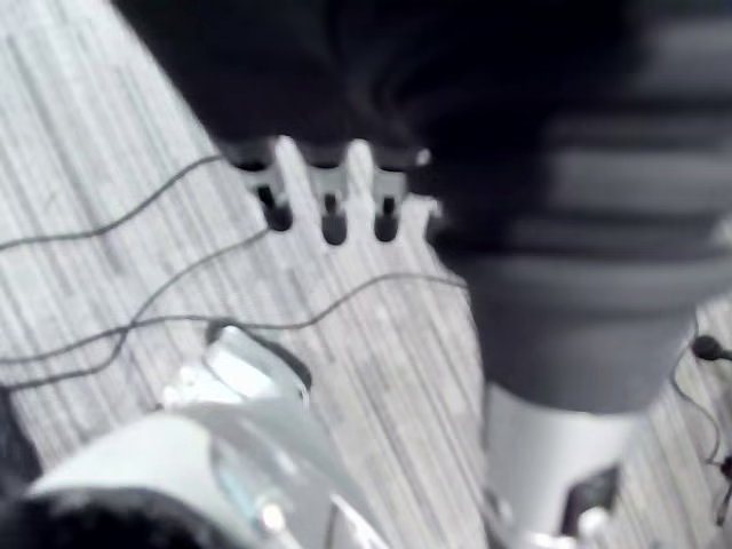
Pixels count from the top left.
Give me the depth of point (x=190, y=445). Reply in plain English. 157 mm from the camera.
What's the depth of point (x=195, y=411) in this frame? Reply in plain English. It's 197 mm away.
At what distance from the camera does point (x=169, y=305) appear? Reply in plain English. Roughly 523 mm from the viewpoint.
From where the camera stands, is point (x=360, y=390) or point (x=431, y=240) closer? Reply in plain English. Closer: point (x=431, y=240)
Kindly provide the distance between point (x=431, y=240) and point (x=650, y=50). Reply in plain English. Roughly 49 mm in a straight line.
